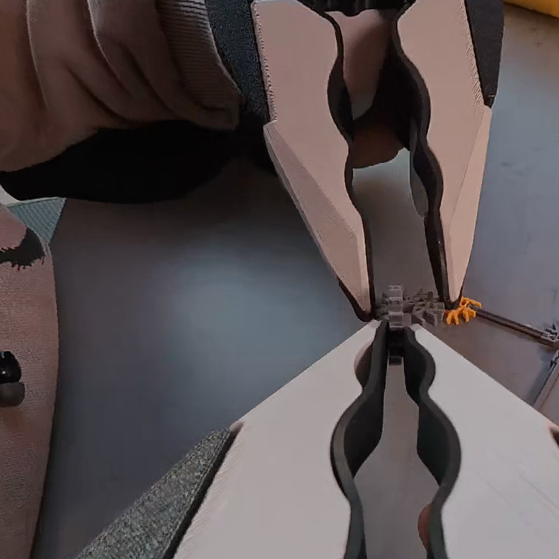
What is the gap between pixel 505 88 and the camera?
0.325 metres

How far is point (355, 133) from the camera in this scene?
23.8 cm

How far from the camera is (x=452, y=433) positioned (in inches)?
3.47

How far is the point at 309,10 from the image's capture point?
18.7cm

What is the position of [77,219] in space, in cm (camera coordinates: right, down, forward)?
(-11.4, -2.9, 36.4)

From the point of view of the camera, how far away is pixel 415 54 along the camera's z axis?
0.589 feet

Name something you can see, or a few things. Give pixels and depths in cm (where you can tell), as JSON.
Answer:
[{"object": "tan sleeve", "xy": [59, 31], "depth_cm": 31.7}, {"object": "rod", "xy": [394, 335]}, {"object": "orange connector", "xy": [462, 312]}]

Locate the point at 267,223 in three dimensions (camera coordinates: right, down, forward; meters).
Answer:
(-0.003, -0.027, 0.308)

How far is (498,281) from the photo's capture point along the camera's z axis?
9.01 inches

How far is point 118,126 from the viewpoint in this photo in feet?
1.175

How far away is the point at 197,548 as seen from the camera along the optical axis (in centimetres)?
7.3
